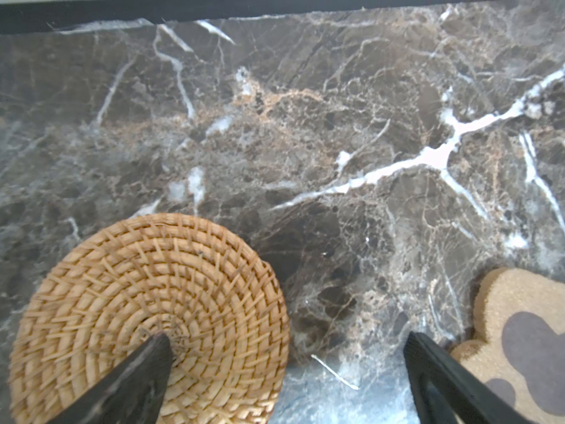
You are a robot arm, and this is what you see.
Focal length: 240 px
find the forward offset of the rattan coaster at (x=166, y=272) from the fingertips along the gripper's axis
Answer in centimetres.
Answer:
2.0 cm.
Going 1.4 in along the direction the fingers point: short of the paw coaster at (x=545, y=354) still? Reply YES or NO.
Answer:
NO.
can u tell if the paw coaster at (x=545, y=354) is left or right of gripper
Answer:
Right.
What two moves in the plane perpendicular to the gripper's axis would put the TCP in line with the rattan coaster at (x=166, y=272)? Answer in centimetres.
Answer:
Left: 5.2 cm; up: 2.0 cm.
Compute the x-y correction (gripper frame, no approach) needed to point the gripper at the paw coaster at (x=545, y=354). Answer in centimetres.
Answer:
Right: 13.6 cm; down: 3.1 cm.
